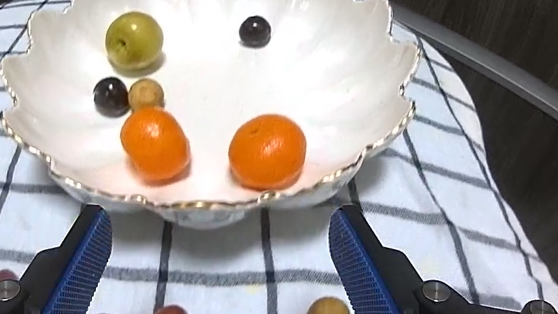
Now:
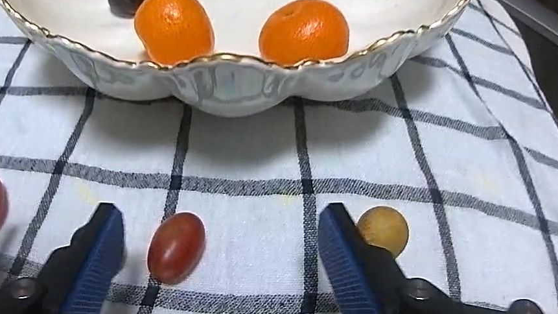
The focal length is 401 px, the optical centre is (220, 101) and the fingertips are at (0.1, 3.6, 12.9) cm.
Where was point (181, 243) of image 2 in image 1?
out of view
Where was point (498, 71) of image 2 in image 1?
[447, 155]
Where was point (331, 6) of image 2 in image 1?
[290, 121]
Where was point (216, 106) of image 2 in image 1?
[192, 225]
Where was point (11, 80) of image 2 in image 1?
[12, 176]
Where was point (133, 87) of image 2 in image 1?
[121, 209]
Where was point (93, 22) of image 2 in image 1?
[81, 123]
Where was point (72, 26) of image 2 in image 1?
[63, 129]
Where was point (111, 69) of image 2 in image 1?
[107, 203]
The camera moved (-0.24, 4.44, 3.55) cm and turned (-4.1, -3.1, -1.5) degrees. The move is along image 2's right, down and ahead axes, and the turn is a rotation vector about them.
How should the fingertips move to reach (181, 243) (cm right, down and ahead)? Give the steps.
Match in image 1: out of view, so can't triangulate
Depth by eye ≈ 14.2 cm
Right of the camera ≈ -1.4 cm
Down from the camera ≈ 5.3 cm
From the fingertips = (right, down, depth) - fingertips = (-1.4, 5.3, 14.2) - (0.1, 3.6, 12.9) = (-1.5, 1.7, 1.3) cm
If I closed now, would that point be between the fingertips? no
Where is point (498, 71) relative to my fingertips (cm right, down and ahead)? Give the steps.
Match in image 1: (447, 155)
Lens distortion: too large to triangulate
Depth by eye ≈ 21.3 cm
Right of the camera ≈ 18.0 cm
Down from the camera ≈ -1.9 cm
From the fingertips = (right, down, depth) - fingertips = (18.0, -1.9, 21.3) - (0.1, 3.6, 12.9) = (17.9, -5.5, 8.4) cm
If I closed now, would that point be between the fingertips? no
